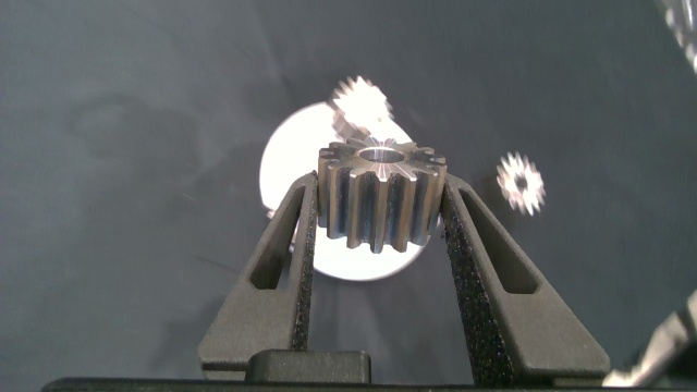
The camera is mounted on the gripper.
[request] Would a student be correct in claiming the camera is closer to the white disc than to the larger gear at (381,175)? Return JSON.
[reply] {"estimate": "no"}
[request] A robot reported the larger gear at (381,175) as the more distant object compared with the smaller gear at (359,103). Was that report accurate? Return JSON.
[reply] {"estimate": "no"}
